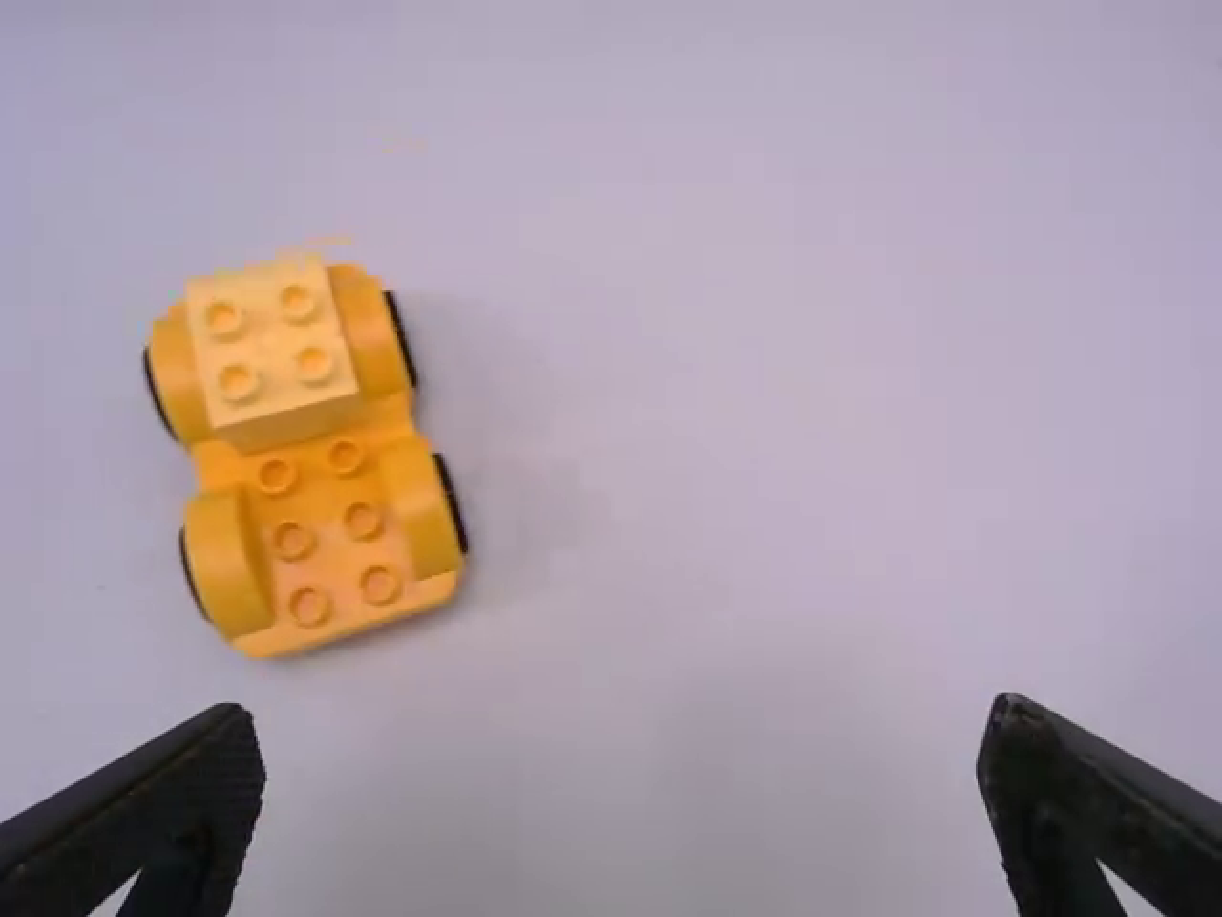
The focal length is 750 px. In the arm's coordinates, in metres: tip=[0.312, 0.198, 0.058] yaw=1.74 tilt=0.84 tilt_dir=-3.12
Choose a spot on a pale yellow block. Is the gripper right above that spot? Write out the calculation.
Pale yellow block: pixel (273, 354)
Going straight down, the gripper lands at: (558, 752)
Gap right in the picture ≈ -0.069 m
Gap up in the picture ≈ 0.083 m
Picture right, in the arm's axes = (cos(yaw), sin(yaw)) = (cos(1.74), sin(1.74)) = (-0.168, 0.986)
Picture up, in the arm's axes = (-sin(yaw), cos(yaw)) = (-0.986, -0.168)
Move = gap right × picture right + gap up × picture up = -0.069 × (-0.168, 0.986) + 0.083 × (-0.986, -0.168) = (-0.070, -0.082) m
Target = tip + move = (0.312, 0.198) + (-0.070, -0.082) = (0.242, 0.116) m
Length of the move = √((-0.070)² + (-0.082)²) = 0.108 m
Lined up (within 0.02 m)? 0.108 ≥ 0.02, so no
